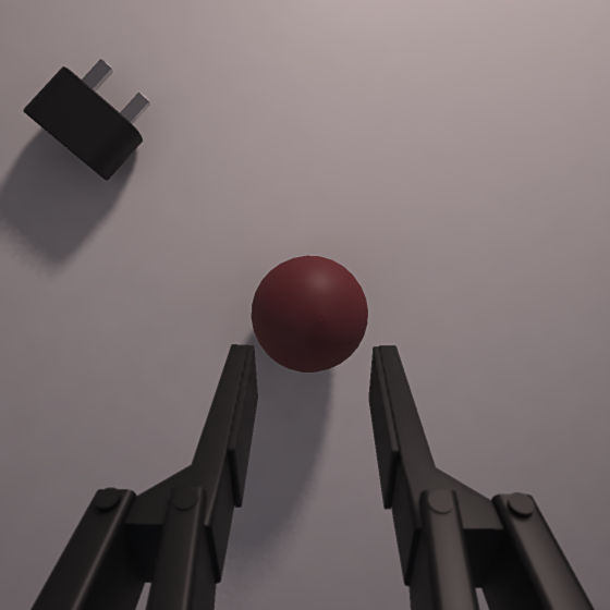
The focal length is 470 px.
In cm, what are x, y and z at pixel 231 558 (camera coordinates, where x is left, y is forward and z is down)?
(4.0, 25.9, 13.9)

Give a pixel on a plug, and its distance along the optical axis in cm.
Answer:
[88,119], 21.2 cm

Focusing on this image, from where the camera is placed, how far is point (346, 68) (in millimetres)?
257

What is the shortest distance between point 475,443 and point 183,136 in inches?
9.40

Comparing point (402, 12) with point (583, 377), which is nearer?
point (402, 12)

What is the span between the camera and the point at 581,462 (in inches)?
11.56

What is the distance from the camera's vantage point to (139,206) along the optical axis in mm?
242

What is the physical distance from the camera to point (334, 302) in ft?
0.673

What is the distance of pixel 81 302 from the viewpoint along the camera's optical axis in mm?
239

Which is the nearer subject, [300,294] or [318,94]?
[300,294]

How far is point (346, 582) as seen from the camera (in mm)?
271

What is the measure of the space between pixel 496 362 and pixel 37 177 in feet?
0.880

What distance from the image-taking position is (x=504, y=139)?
0.901ft

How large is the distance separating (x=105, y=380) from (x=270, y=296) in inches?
4.05

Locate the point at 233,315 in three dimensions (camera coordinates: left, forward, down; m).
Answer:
(0.038, 0.253, 0.006)

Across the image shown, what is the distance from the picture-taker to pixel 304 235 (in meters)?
0.257

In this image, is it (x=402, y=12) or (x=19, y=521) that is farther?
(x=402, y=12)

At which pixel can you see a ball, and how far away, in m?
[309,314], 0.202 m

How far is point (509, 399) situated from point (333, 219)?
150mm
